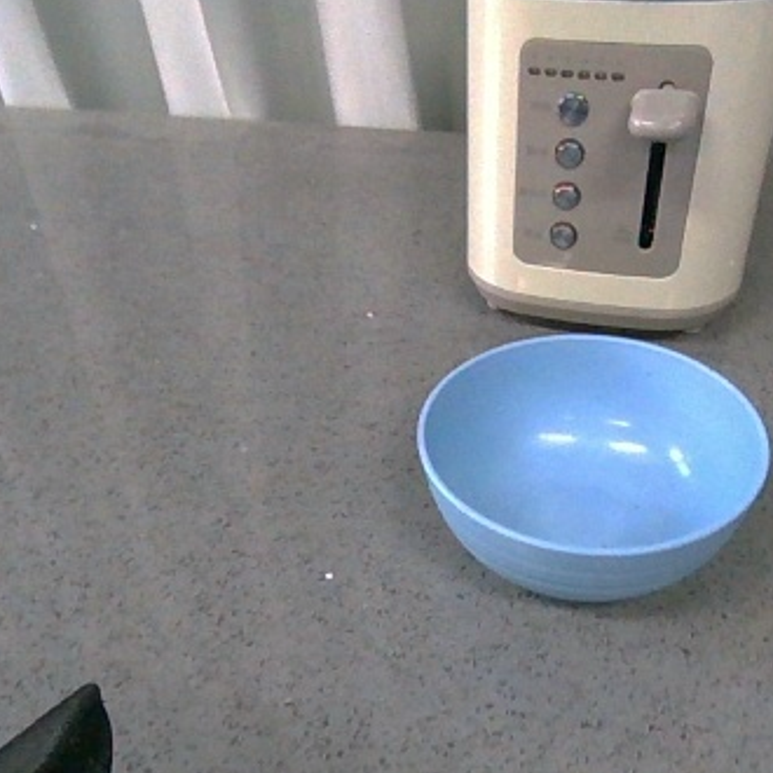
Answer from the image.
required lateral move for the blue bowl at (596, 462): right
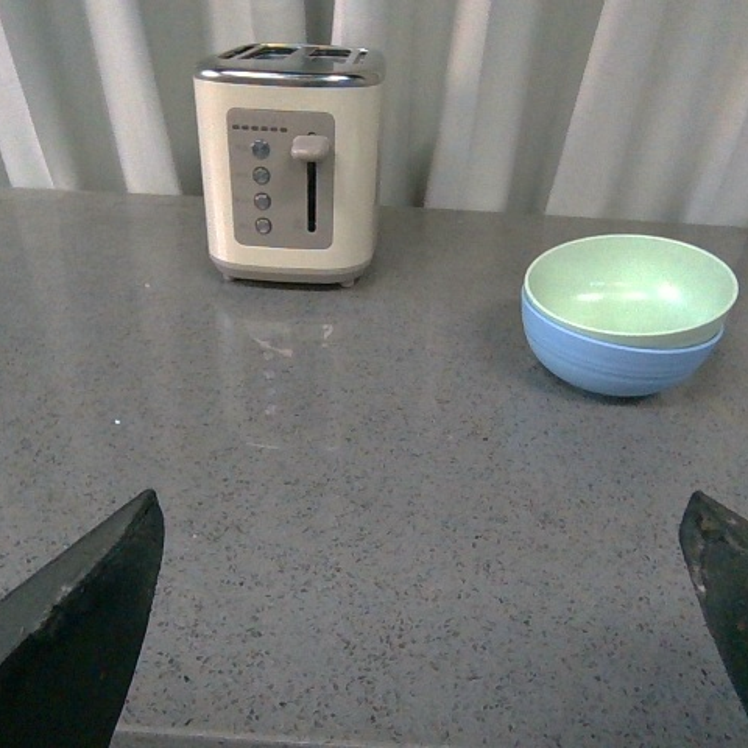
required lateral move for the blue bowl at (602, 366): right
